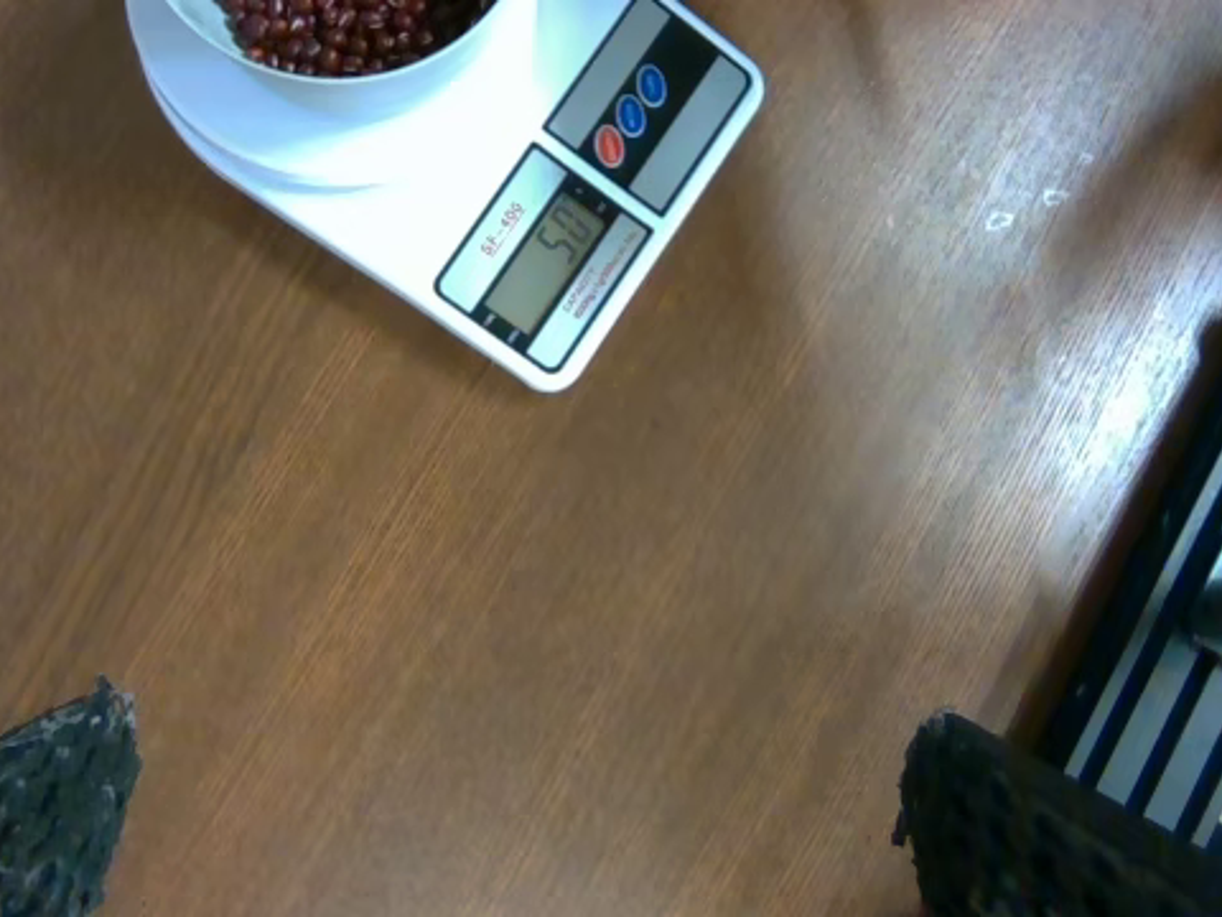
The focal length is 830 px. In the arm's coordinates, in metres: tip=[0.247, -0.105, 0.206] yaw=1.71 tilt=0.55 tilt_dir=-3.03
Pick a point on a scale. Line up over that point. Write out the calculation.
Scale: at (500, 199)
Spot straight below the gripper: (518, 602)
Offset right in the image ≈ -0.009 m
Offset up in the image ≈ 0.149 m
Image right, in the arm's axes = (cos(yaw), sin(yaw)) = (cos(1.71), sin(1.71)) = (-0.139, 0.990)
Image up, in the arm's axes = (-sin(yaw), cos(yaw)) = (-0.990, -0.139)
Move = offset right · image right + offset up · image up = -0.009 · (-0.139, 0.990) + 0.149 · (-0.990, -0.139) = (-0.146, -0.030) m
Target = tip + move = (0.247, -0.105) + (-0.146, -0.030) = (0.101, -0.135) m
Distance to move = √((-0.146)² + (-0.030)²) = 0.149 m
Lined up already (within 0.02 m)? 0.149 ≥ 0.02, so no
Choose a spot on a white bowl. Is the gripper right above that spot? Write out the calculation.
White bowl: at (383, 92)
Spot straight below the gripper: (518, 602)
Offset right in the image ≈ -0.043 m
Offset up in the image ≈ 0.159 m
Image right, in the arm's axes = (cos(yaw), sin(yaw)) = (cos(1.71), sin(1.71)) = (-0.139, 0.990)
Image up, in the arm's axes = (-sin(yaw), cos(yaw)) = (-0.990, -0.139)
Move = offset right · image right + offset up · image up = -0.043 · (-0.139, 0.990) + 0.159 · (-0.990, -0.139) = (-0.151, -0.065) m
Target = tip + move = (0.247, -0.105) + (-0.151, -0.065) = (0.096, -0.170) m
Distance to move = √((-0.151)² + (-0.065)²) = 0.164 m
Lined up (within 0.02 m)? 0.164 ≥ 0.02, so no
